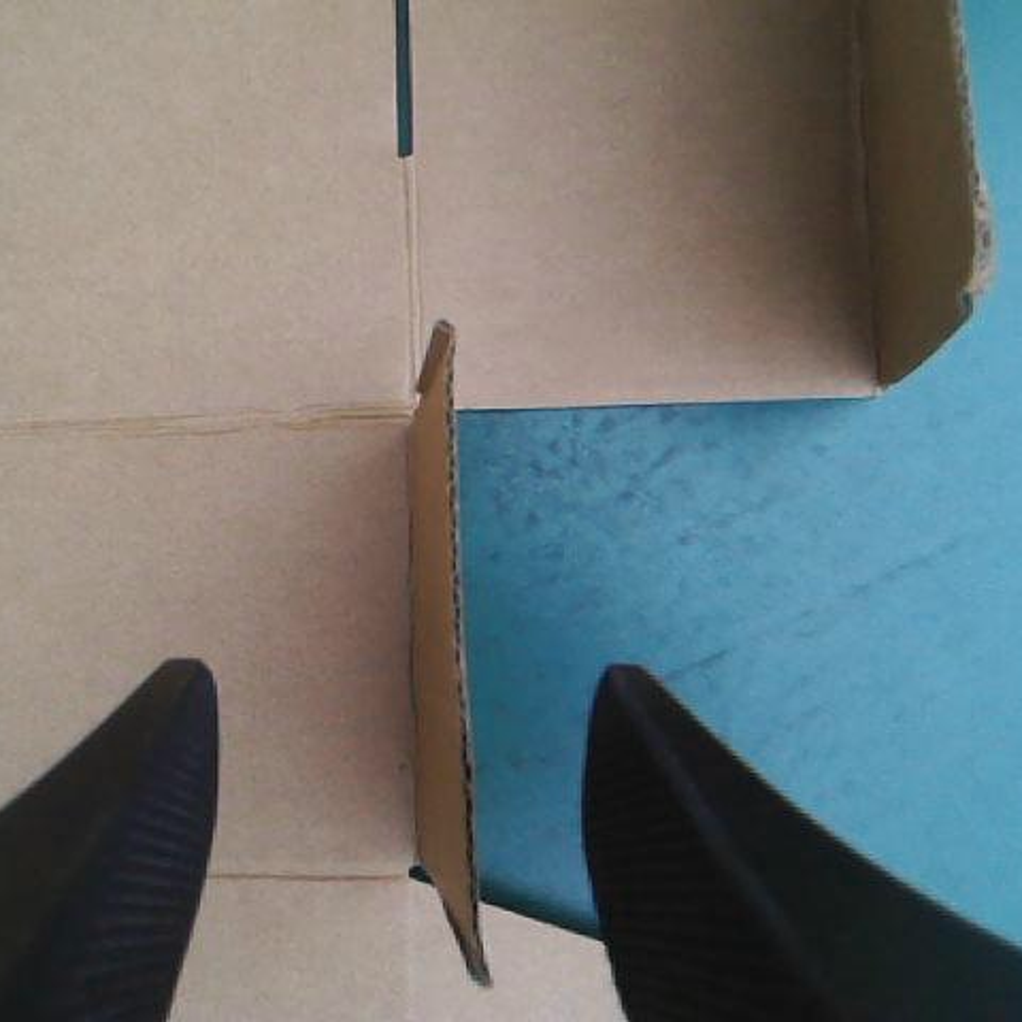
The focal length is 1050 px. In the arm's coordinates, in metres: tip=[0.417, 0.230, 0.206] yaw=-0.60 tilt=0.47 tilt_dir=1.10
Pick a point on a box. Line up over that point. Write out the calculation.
Box: pixel (30, 256)
Going straight down, the gripper lands at: (422, 673)
Error right in the image ≈ -0.097 m
Error up in the image ≈ 0.094 m
Image right, in the arm's axes = (cos(yaw), sin(yaw)) = (cos(-0.60), sin(-0.60)) = (0.825, -0.565)
Image up, in the arm's axes = (-sin(yaw), cos(yaw)) = (0.565, 0.825)
Move = error right × image right + error up × image up = -0.097 × (0.825, -0.565) + 0.094 × (0.565, 0.825) = (-0.027, 0.132) m
Target = tip + move = (0.417, 0.230) + (-0.027, 0.132) = (0.390, 0.362) m
Distance to move = √((-0.027)² + 0.132²) = 0.135 m
Lined up to begin with (within 0.02 m)? 0.135 ≥ 0.02, so no
